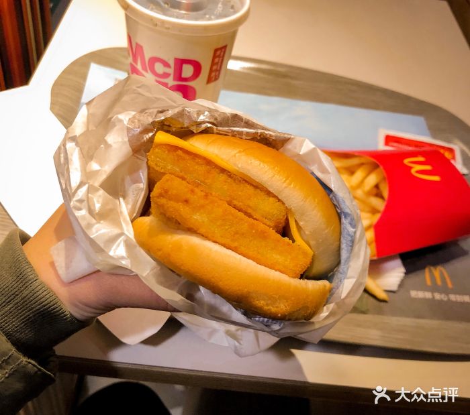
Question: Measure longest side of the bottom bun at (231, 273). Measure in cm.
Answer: 9.4 centimetres

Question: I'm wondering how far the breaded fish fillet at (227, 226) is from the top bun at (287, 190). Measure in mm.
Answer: 36 millimetres

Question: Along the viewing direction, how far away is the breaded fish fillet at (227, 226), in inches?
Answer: 12.2 inches

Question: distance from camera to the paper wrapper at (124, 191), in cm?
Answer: 34.4 centimetres

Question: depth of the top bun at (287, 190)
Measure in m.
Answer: 0.320 metres

